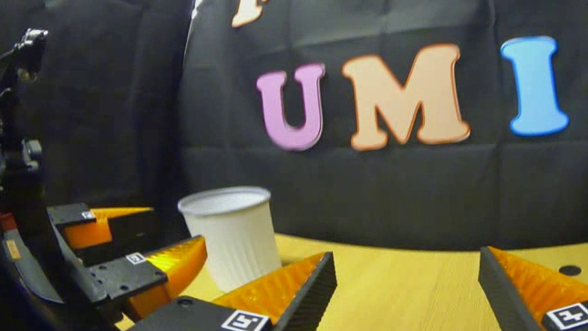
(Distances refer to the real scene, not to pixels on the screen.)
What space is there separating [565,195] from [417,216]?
35.3 centimetres

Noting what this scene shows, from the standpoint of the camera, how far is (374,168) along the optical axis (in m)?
0.68

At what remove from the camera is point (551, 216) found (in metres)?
0.44

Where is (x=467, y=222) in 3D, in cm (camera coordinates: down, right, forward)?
(15.8, 37.5, 56.5)

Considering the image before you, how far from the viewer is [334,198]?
75.6cm

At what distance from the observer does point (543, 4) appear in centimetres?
37.7

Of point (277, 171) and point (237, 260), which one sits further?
point (277, 171)

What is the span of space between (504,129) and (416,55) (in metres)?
0.28

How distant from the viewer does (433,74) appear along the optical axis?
55.7 centimetres

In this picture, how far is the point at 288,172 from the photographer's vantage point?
0.83 metres

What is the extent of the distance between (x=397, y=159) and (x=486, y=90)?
0.889 feet

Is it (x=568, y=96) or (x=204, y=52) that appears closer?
(x=568, y=96)

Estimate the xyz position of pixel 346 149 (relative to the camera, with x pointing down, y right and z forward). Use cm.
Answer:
(-4.6, 13.0, 71.2)

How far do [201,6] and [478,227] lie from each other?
1312 millimetres

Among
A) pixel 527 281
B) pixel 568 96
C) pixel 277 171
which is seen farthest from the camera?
pixel 277 171

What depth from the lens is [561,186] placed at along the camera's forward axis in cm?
42.2

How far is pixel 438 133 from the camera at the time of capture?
57.2cm

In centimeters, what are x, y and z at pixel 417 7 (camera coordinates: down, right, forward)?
(-42.7, 26.6, 55.3)

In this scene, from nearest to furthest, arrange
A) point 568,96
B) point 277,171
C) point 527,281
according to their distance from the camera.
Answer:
1. point 527,281
2. point 568,96
3. point 277,171

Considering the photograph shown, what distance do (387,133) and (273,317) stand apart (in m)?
0.61

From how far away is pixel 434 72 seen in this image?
1.820 feet

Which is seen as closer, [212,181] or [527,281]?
[527,281]

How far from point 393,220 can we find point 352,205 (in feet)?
0.37
